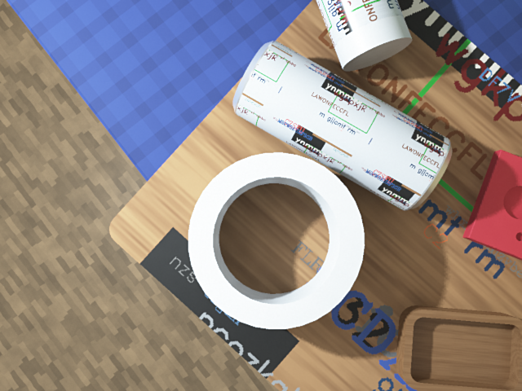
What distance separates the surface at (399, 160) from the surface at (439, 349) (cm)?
13.5

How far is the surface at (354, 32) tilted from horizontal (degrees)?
37

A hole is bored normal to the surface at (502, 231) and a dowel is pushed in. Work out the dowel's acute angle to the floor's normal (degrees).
0

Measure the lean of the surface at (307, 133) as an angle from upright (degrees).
45

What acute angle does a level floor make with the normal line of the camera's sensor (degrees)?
87

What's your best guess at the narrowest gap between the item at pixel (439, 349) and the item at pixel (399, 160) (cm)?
6.5

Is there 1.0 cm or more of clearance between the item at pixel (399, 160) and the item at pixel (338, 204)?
no

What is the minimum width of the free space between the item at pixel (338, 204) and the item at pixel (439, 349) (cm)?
4.8

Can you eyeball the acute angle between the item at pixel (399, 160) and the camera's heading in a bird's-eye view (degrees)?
60

